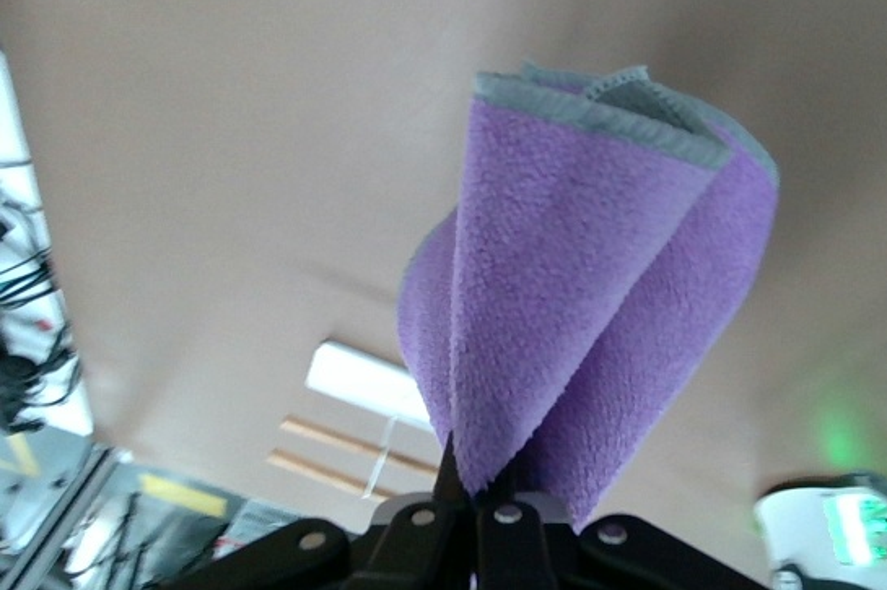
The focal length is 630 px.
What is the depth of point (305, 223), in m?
0.61
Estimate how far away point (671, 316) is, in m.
0.15
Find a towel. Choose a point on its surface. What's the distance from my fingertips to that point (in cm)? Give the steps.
Where the fingertips would meet: pixel (483, 460), depth: about 16.4 cm
Towel: pixel (591, 262), depth: about 12.6 cm
Ahead = object depth - fingertip depth = 12.6 - 16.4 = -3.8 cm
Right of the fingertips: about 2.4 cm
Down from the fingertips: about -5.4 cm
Straight-line distance = sqrt(ahead^2 + right^2 + down^2) = sqrt((-3.8)^2 + 2.4^2 + (-5.4)^2) = 7.0 cm
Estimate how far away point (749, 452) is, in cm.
74.4
